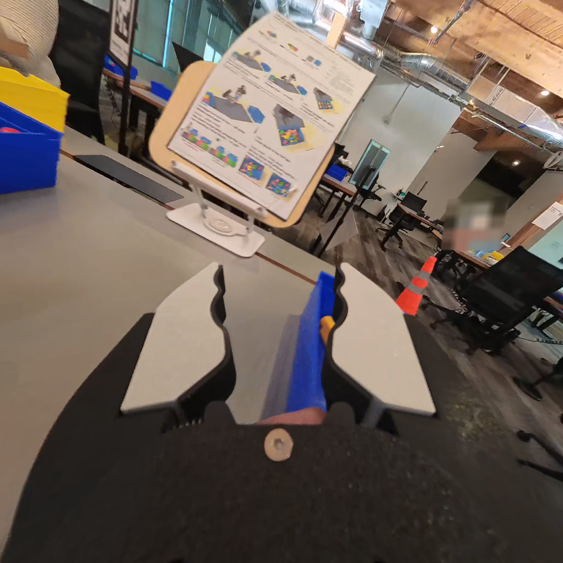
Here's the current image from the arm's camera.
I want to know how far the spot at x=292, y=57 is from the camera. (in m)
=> That's 0.509 m.
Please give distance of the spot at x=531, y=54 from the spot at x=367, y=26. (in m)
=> Straight line: 2.412 m.
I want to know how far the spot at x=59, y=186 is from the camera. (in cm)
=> Roughly 47.5 cm from the viewpoint.
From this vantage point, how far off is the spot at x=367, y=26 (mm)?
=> Looks like 3621 mm.
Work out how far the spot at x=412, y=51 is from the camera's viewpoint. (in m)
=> Somewhere near 4.169 m.
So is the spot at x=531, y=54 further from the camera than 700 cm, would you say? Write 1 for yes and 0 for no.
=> 0
